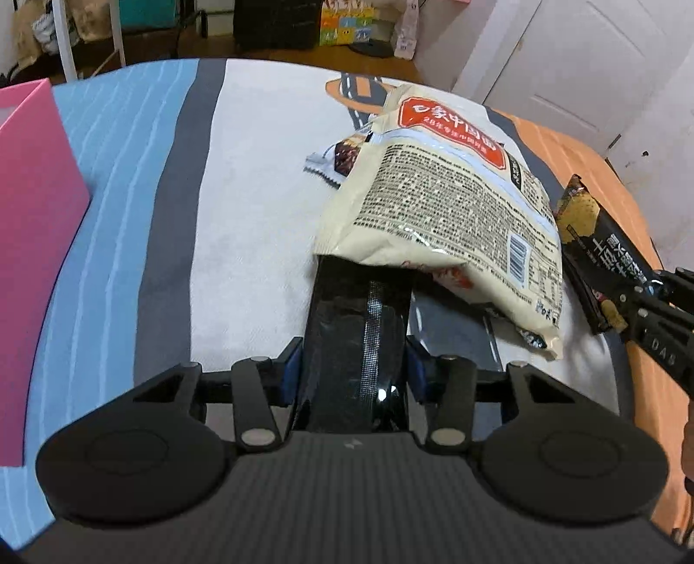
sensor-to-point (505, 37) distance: 0.808 m
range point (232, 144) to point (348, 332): 0.181 m
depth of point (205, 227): 0.191 m
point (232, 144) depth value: 0.231 m
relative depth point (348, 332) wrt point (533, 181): -0.071 m
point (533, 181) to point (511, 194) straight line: 0.049 m
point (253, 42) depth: 1.080 m
